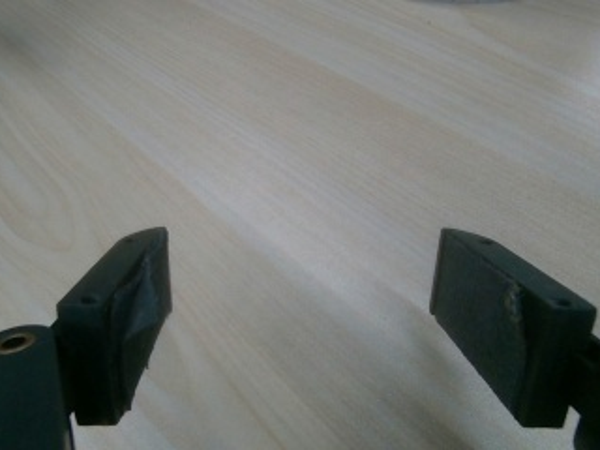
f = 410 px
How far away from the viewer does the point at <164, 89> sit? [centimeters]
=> 18.8 cm
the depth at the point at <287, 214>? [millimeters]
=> 148 mm
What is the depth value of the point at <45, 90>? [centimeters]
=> 19.9 cm
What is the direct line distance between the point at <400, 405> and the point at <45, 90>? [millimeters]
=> 216 mm
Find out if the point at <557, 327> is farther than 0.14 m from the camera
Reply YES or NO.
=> NO
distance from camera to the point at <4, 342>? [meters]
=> 0.059 m
